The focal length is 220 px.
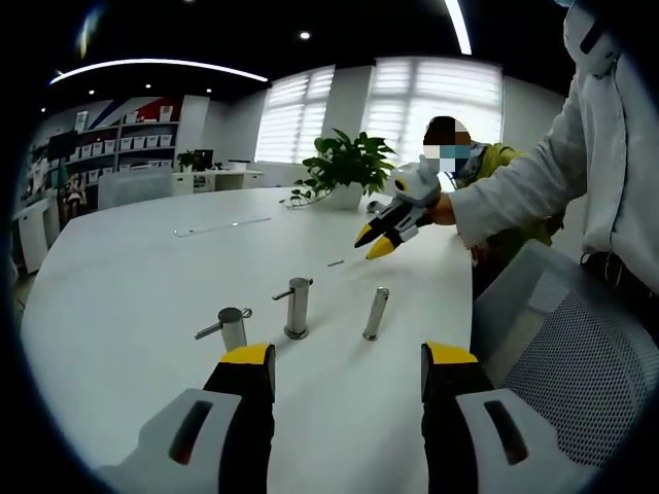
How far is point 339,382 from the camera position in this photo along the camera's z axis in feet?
0.550

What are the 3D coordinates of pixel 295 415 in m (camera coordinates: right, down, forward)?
(-0.039, 0.127, 0.128)

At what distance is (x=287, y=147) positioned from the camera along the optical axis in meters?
3.286

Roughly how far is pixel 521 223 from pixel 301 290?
14.97 inches

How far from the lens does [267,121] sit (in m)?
3.457

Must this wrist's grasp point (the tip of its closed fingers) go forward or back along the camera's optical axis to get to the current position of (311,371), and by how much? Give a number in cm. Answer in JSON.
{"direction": "forward", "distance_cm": 5.9}

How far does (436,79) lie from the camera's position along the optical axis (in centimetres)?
186.4

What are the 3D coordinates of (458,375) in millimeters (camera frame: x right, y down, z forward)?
(47, 52, 70)

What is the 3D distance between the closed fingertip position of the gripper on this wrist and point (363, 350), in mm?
107

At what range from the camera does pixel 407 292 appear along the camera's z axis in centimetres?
34.3

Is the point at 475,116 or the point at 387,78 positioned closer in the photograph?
the point at 475,116

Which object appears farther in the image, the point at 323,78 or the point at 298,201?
the point at 323,78

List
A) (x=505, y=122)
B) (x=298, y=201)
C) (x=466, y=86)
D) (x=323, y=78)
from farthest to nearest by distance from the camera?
1. (x=323, y=78)
2. (x=466, y=86)
3. (x=505, y=122)
4. (x=298, y=201)

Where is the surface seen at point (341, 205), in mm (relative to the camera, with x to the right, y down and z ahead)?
(-17, -193, 915)

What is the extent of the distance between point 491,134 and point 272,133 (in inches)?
138.38

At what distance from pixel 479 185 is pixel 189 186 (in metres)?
2.946

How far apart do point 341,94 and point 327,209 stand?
8.674 ft

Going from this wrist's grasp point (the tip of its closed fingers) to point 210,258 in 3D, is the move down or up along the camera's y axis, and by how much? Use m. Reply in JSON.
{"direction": "up", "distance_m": 0.043}

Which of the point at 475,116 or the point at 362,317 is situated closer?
the point at 362,317

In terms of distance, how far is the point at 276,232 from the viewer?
1.704 ft

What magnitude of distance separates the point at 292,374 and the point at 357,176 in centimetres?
81.6

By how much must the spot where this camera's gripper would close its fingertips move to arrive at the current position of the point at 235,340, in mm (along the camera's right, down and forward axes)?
(-86, 9, 22)

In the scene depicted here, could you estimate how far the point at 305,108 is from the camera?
296.1 centimetres

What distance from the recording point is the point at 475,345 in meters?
0.269

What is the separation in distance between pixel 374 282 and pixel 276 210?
20.46 inches

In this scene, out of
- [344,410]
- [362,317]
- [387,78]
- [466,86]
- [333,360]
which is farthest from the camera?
[387,78]

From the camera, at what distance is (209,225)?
1.576 feet
